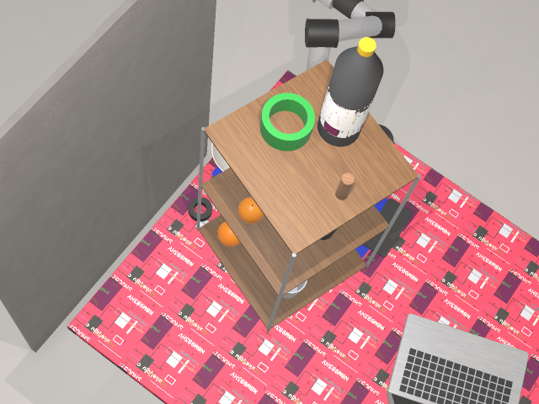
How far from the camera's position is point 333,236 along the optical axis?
2092 mm

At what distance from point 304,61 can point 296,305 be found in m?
1.567

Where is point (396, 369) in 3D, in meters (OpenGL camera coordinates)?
(0.309, -0.409, -2.269)

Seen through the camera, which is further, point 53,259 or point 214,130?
point 53,259

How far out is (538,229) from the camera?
3.469 m

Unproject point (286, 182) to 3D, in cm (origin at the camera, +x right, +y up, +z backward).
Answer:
(3.4, 3.9, -182.4)

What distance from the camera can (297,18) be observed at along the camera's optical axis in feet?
12.240

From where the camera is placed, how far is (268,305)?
2308 millimetres

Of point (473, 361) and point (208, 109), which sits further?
point (208, 109)

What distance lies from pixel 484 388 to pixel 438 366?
123mm

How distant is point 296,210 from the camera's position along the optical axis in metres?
1.803

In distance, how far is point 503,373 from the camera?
90.14 inches

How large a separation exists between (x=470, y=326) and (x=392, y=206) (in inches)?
14.38

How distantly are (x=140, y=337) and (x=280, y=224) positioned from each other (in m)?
0.640

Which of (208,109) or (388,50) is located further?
(388,50)

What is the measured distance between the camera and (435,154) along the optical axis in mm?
3551

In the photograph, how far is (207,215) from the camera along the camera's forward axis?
237.1cm
